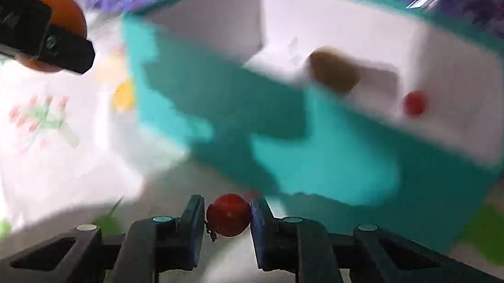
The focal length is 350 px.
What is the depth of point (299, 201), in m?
0.23
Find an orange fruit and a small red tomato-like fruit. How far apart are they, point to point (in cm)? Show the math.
Orange fruit: at (64, 9), depth ≈ 14.8 cm
Small red tomato-like fruit: at (229, 215), depth ≈ 12.3 cm
Offset in the image plane ≈ 11.9 cm
Depth offset = 14.8 - 12.3 = 2.5 cm
Distance = √(offset in the image plane² + depth offset²) = √(11.9² + 2.5²) = 12.2 cm
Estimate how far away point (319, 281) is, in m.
0.06
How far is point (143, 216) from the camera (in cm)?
24.8
